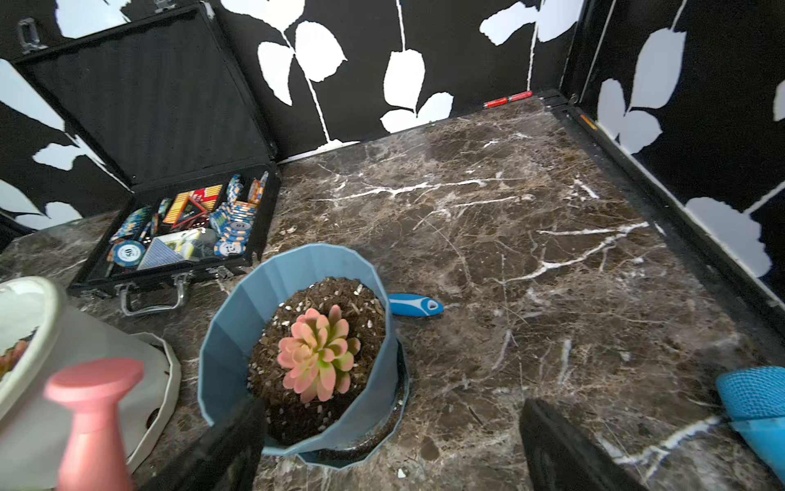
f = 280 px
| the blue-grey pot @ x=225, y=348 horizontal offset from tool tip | Left by 12.5 cm. |
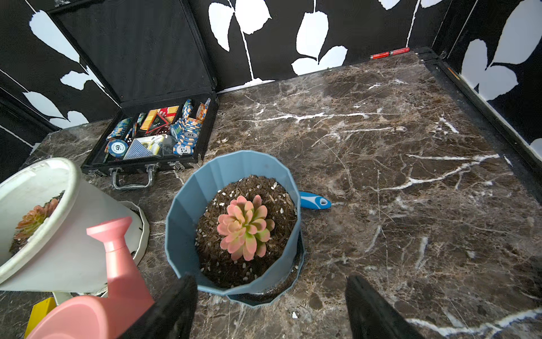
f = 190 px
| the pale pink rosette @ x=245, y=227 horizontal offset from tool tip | Left by 2.5 cm. |
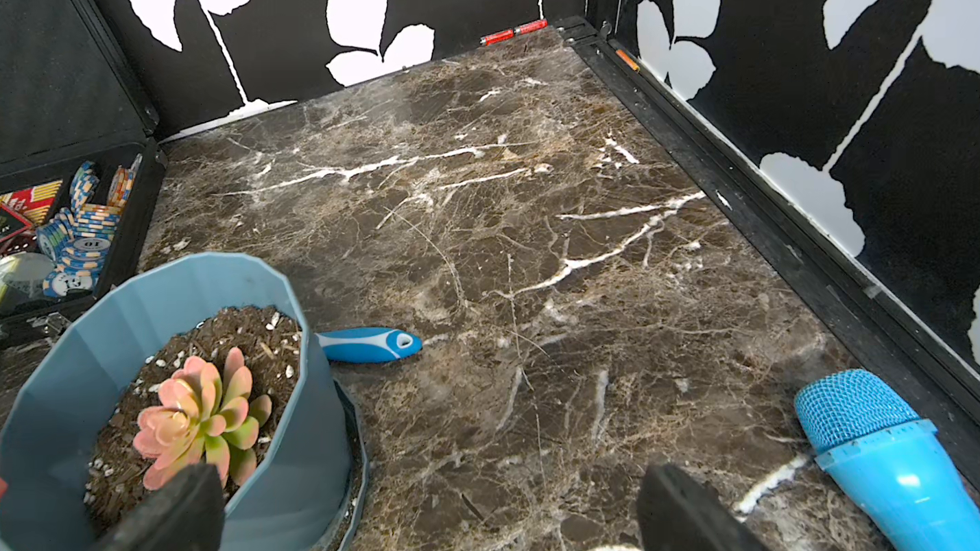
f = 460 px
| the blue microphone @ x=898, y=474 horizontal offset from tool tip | Right by 21.0 cm. |
